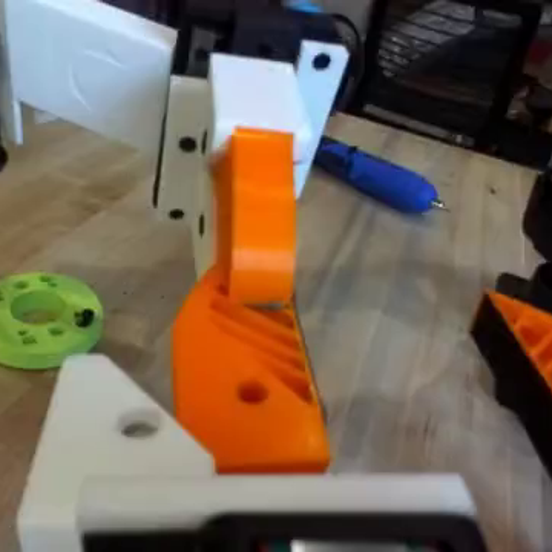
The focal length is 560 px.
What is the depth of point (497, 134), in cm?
162.4
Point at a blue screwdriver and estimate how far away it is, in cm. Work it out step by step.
Position in the image: (381, 178)
Edge pixels: (372, 197), (389, 163)
Size in pixels = sqrt((389 - 372)^2 + (197 - 163)^2) = 38 px
Actual size: about 4.4 cm
Depth = focal length * actual size / size in pixels = 560 * 4.4 / 38 = 64.8 cm
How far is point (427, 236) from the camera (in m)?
0.625
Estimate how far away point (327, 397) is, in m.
0.396
